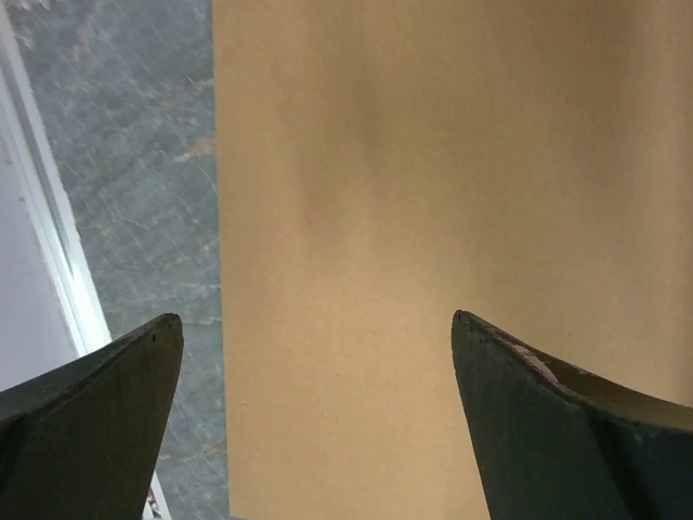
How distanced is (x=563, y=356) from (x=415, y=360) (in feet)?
0.256

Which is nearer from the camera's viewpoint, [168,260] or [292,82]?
[292,82]

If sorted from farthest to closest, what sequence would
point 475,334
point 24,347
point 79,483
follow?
1. point 24,347
2. point 475,334
3. point 79,483

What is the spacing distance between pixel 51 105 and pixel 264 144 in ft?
0.452

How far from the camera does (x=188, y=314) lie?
0.294 meters

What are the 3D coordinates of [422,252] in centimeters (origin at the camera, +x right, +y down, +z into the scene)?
(4.0, -0.4, 25.2)

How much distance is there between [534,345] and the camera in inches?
10.05

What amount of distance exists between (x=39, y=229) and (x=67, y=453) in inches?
13.38

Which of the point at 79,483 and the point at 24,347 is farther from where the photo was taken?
the point at 24,347

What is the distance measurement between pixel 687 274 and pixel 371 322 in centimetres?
15.6

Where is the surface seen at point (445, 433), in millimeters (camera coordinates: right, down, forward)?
(58, 103, 281)

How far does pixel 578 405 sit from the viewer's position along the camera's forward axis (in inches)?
3.07

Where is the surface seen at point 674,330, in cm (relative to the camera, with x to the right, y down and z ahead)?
(16.3, 3.5, 24.0)

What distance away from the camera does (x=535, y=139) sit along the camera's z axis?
226 millimetres

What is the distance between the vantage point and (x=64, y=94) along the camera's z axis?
0.871 ft

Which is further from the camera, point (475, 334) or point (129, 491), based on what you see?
point (475, 334)

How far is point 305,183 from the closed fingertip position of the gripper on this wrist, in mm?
121

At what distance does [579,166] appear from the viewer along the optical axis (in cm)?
22.7

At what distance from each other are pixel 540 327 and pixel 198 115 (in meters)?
0.217

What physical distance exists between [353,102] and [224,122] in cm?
7.1

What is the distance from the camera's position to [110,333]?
31.1 centimetres

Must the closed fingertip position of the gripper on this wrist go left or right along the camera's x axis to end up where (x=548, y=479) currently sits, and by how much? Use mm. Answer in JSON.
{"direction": "right", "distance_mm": 48}

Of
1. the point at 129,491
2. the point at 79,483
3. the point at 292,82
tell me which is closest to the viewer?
the point at 79,483

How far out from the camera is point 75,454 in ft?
0.259

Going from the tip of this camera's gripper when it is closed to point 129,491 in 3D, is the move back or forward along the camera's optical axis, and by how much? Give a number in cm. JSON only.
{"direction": "back", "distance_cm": 4.6}

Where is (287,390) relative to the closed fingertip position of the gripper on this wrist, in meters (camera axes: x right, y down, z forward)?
(-0.027, 0.063, 0.145)

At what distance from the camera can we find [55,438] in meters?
0.073
